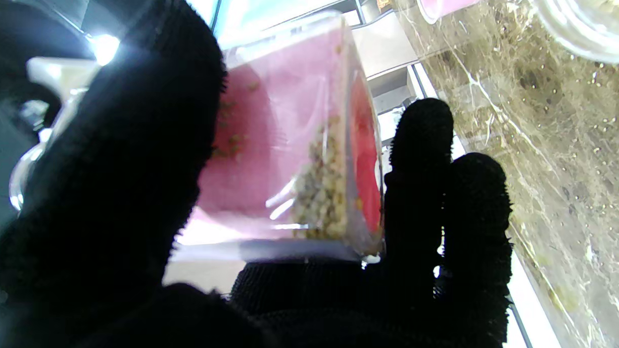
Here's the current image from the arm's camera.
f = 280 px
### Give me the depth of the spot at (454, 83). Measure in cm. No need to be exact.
46 centimetres.

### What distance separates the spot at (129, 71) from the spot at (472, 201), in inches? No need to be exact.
4 inches.

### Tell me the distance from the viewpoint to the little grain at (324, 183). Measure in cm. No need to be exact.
7 centimetres.

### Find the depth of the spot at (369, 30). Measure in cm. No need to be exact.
94 centimetres.

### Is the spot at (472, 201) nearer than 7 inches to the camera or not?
Yes.

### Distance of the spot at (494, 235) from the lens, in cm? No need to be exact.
9 centimetres.

